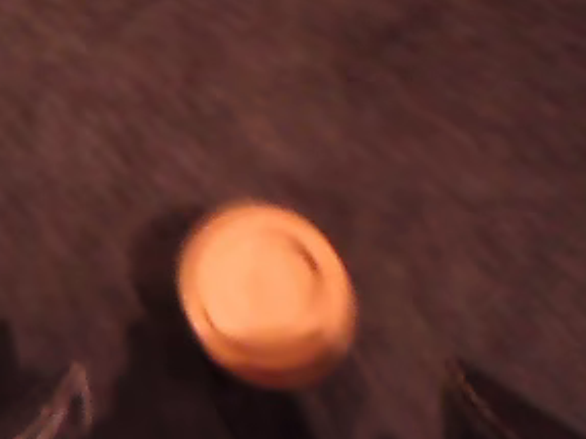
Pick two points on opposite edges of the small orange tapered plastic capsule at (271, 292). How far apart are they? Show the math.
Physical size ≈ 3.0 cm
Edge pixels: (201, 343), (333, 248)
Size in the image = √((333 - 201)² + (343 - 248)²) = 163 px
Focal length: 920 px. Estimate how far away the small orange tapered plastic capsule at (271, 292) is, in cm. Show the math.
Distance = focal length · physical size / size in the image = 920 · 3.0 / 163 = 16.9 cm
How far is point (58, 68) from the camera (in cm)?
22.2
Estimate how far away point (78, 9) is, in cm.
23.4
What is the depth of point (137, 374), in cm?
18.4
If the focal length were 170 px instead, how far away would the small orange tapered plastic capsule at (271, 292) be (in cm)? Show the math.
Distance = focal length · physical size / size in the image = 170 · 3.0 / 163 = 3.1 cm
